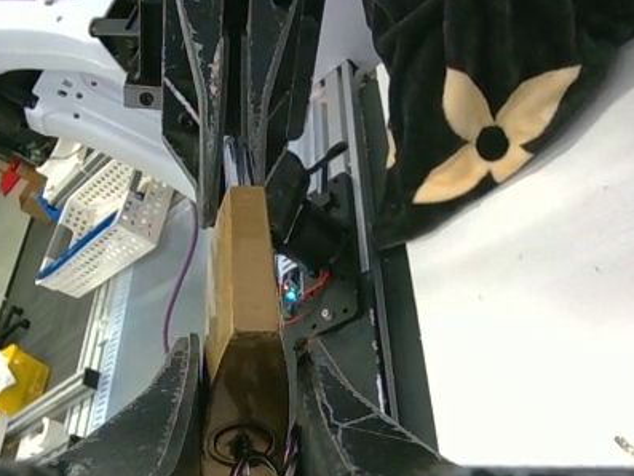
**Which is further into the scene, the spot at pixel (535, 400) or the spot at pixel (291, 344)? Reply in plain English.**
Between the spot at pixel (291, 344) and the spot at pixel (535, 400), the one that lies farther from the camera is the spot at pixel (291, 344).

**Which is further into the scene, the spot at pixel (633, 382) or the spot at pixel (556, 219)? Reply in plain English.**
Between the spot at pixel (556, 219) and the spot at pixel (633, 382), the one that lies farther from the camera is the spot at pixel (556, 219).

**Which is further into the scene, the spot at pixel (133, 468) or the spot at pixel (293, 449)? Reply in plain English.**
Between the spot at pixel (293, 449) and the spot at pixel (133, 468), the one that lies farther from the camera is the spot at pixel (293, 449).

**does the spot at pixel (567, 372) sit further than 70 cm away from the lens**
no

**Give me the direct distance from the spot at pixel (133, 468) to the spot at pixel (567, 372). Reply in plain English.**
The Euclidean distance from the spot at pixel (133, 468) to the spot at pixel (567, 372) measures 41.5 cm.

